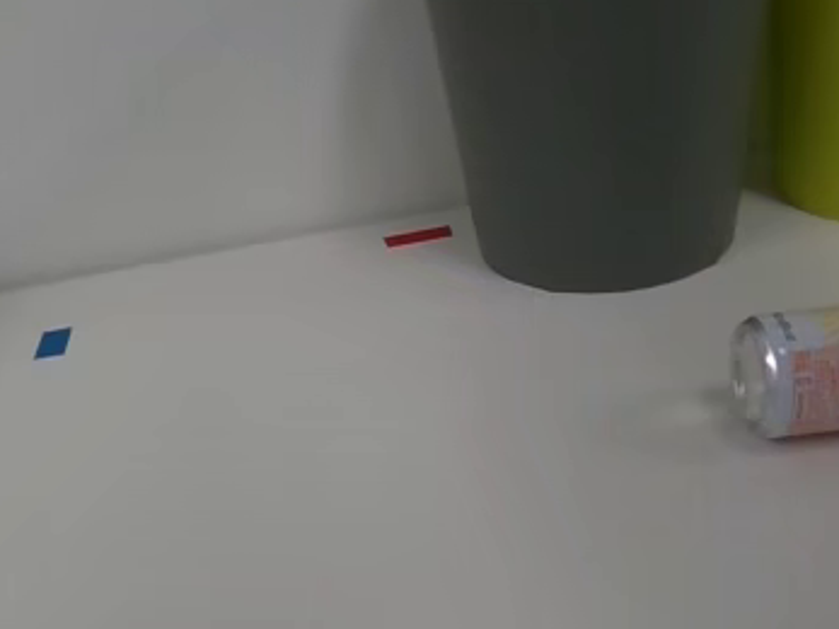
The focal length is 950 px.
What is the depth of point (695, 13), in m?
0.452
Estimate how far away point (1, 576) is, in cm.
40.5
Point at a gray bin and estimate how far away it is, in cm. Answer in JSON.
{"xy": [598, 27], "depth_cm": 45.0}
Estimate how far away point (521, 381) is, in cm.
47.7
